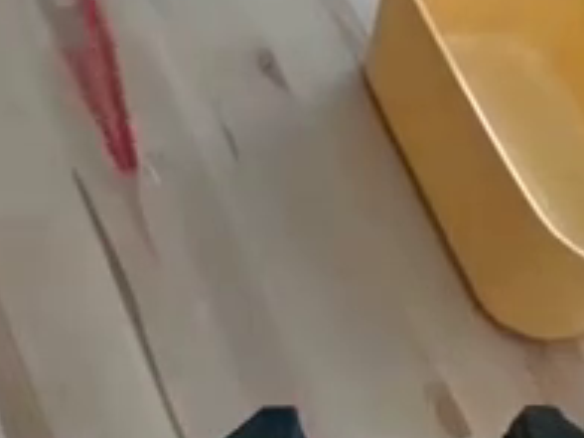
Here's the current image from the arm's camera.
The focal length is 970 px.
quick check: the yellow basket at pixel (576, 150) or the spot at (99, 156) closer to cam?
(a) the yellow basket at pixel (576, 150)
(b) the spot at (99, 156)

(b)

